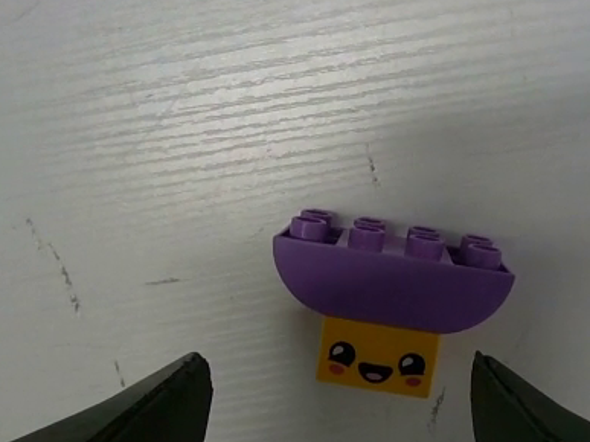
| the yellow block distance along gripper axis | 0.012 m |
| left or right the yellow block | right |
